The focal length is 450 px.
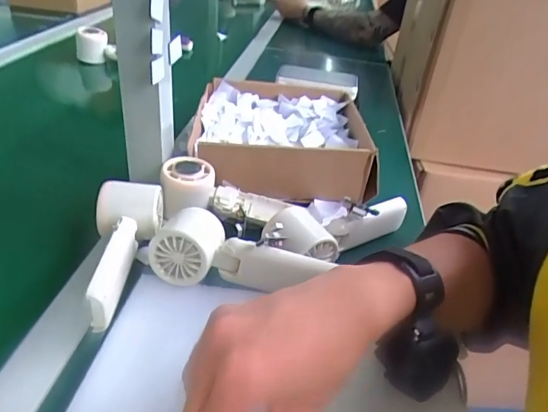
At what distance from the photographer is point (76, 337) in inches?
13.53

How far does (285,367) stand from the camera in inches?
8.99

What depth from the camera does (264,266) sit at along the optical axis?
1.294 ft

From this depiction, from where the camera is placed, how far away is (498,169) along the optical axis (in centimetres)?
80.1

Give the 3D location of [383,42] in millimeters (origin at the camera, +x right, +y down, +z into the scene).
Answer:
(300, -449, 1247)

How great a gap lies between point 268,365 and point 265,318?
1.07 inches

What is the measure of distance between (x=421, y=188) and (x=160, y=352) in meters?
0.62

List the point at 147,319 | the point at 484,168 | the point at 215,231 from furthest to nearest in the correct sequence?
1. the point at 484,168
2. the point at 215,231
3. the point at 147,319

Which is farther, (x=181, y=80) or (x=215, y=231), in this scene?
(x=181, y=80)

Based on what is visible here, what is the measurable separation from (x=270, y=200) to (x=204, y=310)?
168 millimetres

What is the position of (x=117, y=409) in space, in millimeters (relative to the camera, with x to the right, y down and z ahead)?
(-103, 135, 301)

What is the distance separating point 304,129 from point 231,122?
100mm

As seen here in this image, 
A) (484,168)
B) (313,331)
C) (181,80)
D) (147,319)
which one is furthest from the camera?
(181,80)

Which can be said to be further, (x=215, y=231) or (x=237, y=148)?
(x=237, y=148)

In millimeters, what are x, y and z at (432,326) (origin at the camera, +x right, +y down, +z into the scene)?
(109, 83, 313)

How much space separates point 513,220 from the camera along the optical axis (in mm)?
349

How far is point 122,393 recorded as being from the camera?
0.31 meters

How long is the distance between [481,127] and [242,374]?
2.312 feet

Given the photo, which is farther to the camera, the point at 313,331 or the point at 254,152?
the point at 254,152

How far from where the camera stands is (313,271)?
1.308 feet

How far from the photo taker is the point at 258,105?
0.66 meters

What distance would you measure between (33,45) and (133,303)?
774mm

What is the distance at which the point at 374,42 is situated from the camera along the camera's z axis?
4.021 ft
